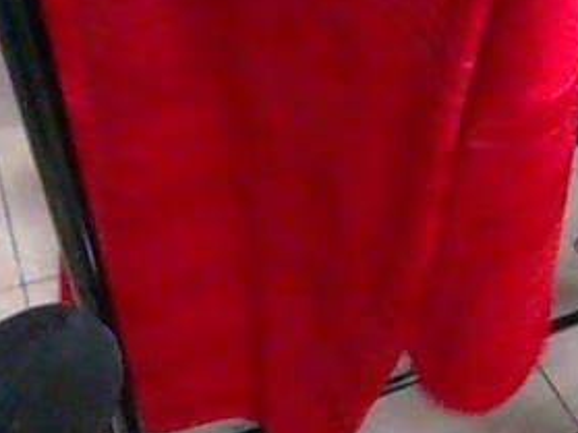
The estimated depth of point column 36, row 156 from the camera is 44 centimeters.
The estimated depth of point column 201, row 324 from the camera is 60 centimeters.
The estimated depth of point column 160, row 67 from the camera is 44 centimeters.
